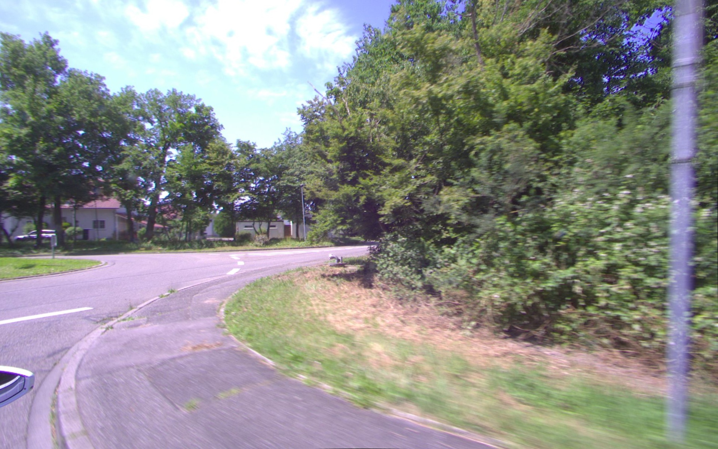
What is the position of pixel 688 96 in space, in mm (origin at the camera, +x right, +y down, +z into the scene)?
(2021, -794, 2256)

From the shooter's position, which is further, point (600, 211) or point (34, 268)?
point (34, 268)

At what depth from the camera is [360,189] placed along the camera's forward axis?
34.5 ft

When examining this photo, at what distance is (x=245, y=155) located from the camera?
103ft

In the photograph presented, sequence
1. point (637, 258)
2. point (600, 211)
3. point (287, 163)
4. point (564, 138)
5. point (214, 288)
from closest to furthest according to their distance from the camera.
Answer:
point (637, 258) < point (600, 211) < point (564, 138) < point (214, 288) < point (287, 163)

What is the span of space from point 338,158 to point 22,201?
31.7 m

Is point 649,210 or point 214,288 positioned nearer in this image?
point 649,210

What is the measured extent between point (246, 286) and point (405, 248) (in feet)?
13.7

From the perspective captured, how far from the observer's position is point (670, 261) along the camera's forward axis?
536 centimetres

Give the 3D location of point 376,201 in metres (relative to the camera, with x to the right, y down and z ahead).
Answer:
(0.52, -0.86, 11.16)

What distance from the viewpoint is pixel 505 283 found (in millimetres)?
6650

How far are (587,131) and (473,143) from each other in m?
2.12

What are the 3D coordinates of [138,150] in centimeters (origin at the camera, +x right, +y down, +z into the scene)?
(-1611, -566, 2681)

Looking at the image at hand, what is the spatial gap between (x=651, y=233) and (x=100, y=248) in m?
32.3

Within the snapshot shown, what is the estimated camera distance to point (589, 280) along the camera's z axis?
19.3 ft

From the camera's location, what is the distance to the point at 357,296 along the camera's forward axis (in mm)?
8843

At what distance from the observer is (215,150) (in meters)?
30.3

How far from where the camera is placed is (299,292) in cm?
865

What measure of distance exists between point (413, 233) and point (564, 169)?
13.5 ft

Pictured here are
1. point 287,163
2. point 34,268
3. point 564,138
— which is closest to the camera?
point 564,138

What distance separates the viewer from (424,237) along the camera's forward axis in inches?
402

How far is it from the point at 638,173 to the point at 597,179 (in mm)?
616

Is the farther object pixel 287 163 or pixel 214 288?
pixel 287 163
